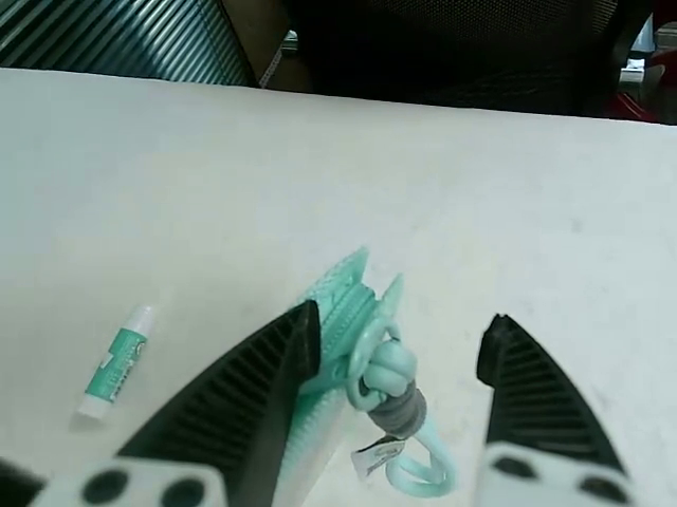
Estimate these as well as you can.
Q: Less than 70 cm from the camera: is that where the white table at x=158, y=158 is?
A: yes
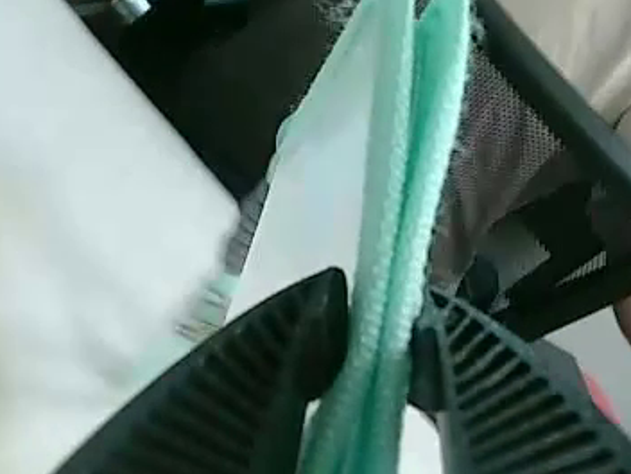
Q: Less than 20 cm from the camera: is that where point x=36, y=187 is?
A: no
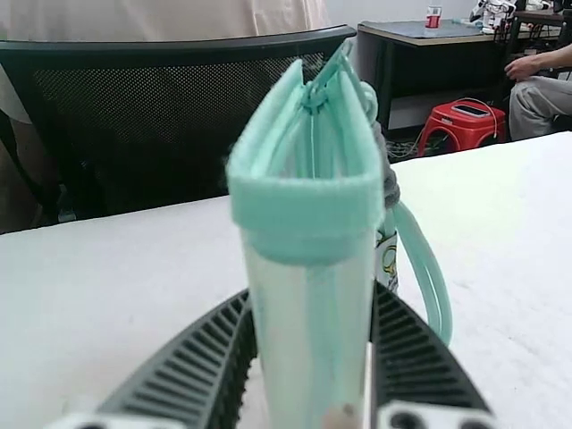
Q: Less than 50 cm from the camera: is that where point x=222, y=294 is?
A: yes
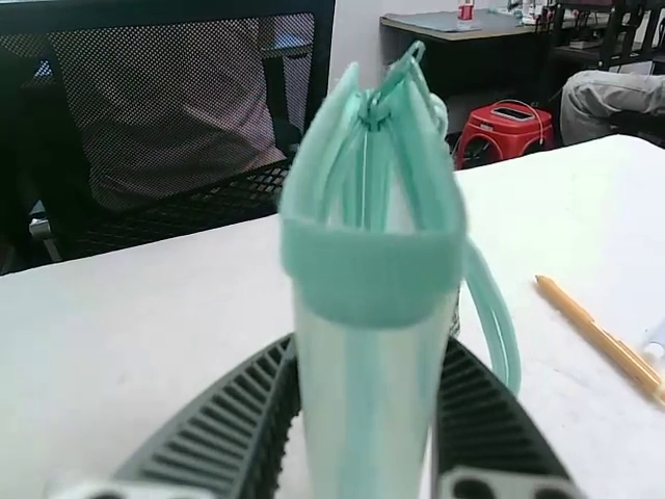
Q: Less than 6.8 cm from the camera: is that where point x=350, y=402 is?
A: no
